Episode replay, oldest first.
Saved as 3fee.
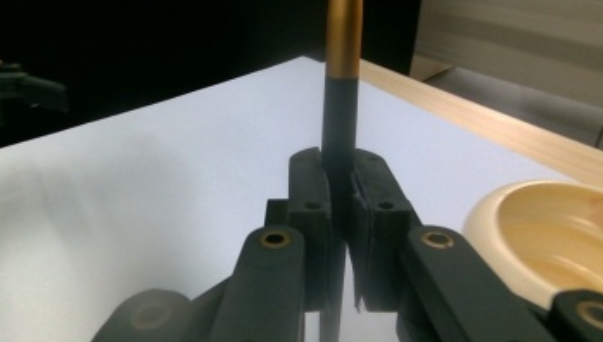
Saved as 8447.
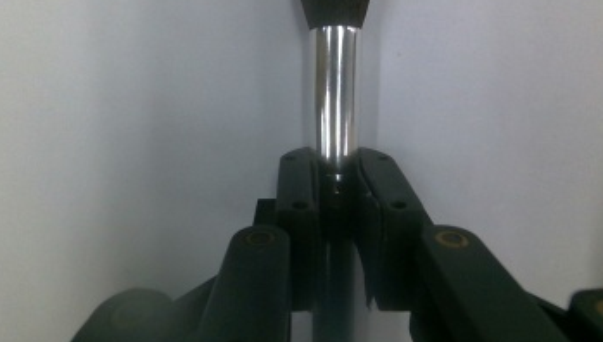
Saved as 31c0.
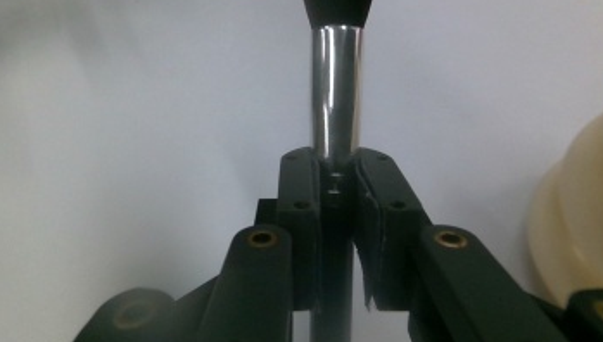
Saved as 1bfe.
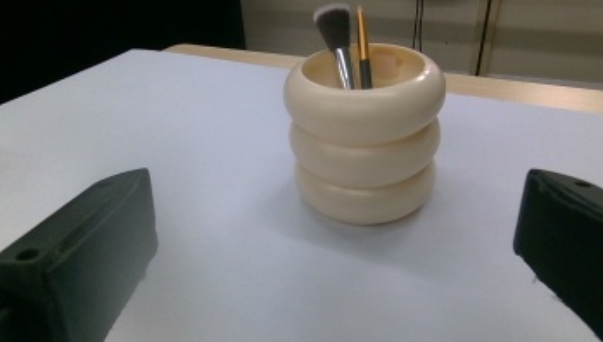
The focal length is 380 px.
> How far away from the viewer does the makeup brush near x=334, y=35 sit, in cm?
25.3 centimetres
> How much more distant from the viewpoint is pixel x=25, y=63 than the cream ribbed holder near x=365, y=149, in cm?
60.0 centimetres
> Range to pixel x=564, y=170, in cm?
28.5 centimetres
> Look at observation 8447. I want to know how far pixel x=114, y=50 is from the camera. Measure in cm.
10.6 centimetres
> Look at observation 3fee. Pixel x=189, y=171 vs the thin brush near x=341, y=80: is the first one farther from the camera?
yes
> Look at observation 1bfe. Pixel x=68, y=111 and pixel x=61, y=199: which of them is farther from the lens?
pixel x=68, y=111
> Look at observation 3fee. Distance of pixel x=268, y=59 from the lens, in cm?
102.1 centimetres
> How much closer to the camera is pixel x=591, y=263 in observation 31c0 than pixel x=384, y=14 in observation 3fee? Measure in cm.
107.1 centimetres
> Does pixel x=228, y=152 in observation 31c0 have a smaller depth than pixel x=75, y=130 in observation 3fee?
yes
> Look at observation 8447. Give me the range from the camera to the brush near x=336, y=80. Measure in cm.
8.4 centimetres
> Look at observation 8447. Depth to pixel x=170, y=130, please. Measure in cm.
11.0 centimetres
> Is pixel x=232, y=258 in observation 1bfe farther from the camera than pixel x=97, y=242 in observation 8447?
yes
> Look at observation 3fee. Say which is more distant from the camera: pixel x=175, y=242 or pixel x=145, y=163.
pixel x=145, y=163
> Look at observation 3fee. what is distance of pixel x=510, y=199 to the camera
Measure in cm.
20.1 centimetres
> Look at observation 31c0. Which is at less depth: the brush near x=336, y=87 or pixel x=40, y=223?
the brush near x=336, y=87
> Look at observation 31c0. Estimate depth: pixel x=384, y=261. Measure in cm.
7.4 centimetres
